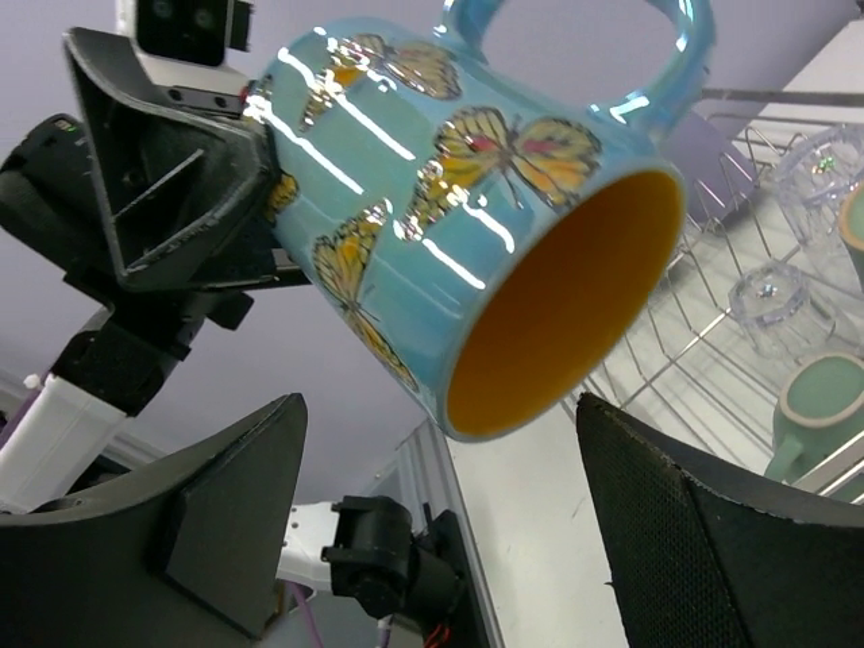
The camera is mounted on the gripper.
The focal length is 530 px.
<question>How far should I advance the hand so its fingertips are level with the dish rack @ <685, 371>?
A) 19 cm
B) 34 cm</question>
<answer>A</answer>
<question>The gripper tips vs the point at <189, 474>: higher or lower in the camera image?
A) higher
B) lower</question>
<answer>A</answer>
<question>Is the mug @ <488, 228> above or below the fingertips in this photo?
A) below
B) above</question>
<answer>B</answer>
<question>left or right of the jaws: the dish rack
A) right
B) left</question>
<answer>A</answer>
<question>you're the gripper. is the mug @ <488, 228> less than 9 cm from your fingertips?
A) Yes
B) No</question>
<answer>A</answer>
